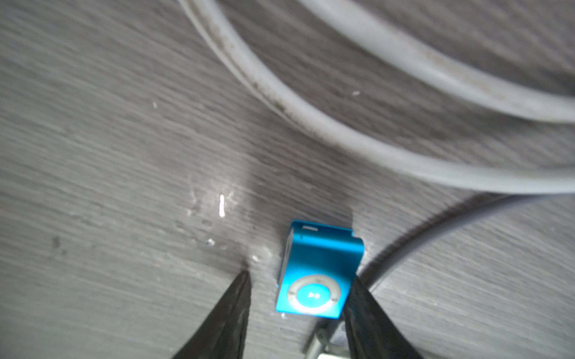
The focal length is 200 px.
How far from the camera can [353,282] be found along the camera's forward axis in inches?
3.26

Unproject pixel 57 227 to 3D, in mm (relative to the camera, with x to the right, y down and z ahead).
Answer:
(-90, 20, 76)

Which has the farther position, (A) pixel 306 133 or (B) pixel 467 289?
(B) pixel 467 289

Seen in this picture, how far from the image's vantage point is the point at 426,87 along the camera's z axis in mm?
58

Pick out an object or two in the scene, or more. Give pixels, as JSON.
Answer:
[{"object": "thick white cord", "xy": [311, 124]}]

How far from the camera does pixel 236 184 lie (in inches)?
2.74

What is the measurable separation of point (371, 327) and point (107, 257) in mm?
103

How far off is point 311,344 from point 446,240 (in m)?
0.083

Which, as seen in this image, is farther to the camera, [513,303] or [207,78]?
[513,303]

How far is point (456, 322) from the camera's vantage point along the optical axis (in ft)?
0.330

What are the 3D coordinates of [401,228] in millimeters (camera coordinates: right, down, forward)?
(42, 20, 78)

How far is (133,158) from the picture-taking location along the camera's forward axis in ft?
0.216

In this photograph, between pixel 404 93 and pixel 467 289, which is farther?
pixel 467 289

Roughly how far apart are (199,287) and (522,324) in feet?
0.528

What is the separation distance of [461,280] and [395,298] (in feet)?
0.095

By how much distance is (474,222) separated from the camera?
0.076 m

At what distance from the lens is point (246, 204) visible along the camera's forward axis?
0.239 ft

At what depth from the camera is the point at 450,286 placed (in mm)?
90
